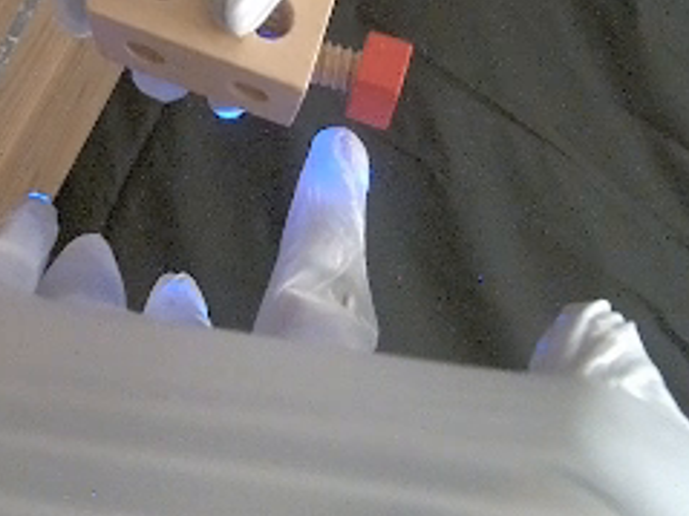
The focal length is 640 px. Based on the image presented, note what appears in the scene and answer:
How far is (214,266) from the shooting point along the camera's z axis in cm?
63.3

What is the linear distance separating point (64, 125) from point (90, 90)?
43 millimetres

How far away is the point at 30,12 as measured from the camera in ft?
1.16

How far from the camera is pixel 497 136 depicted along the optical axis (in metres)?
0.71

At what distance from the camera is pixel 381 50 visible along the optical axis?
20.4cm

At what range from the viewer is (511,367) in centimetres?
71.7

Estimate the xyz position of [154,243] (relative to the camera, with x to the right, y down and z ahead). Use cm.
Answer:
(-19.3, -1.4, 62.0)

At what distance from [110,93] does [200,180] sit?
0.390ft

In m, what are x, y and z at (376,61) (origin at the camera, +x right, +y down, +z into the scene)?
(0.009, -0.058, 0.203)

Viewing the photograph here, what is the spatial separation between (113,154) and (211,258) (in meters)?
0.14

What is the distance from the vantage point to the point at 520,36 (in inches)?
28.23

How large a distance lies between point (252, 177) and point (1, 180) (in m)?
0.26

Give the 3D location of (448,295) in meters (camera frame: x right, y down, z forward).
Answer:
(0.103, 0.035, 0.701)

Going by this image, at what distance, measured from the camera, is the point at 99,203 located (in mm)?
604

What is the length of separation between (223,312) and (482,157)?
0.32m

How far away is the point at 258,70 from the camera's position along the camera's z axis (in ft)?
0.60

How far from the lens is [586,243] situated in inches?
28.96
